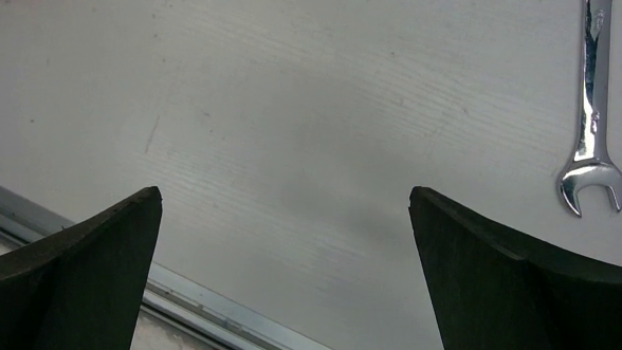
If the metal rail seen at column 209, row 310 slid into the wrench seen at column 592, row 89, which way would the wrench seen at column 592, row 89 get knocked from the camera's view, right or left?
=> right
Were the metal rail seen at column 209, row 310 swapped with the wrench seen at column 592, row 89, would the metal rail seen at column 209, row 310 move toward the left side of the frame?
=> no
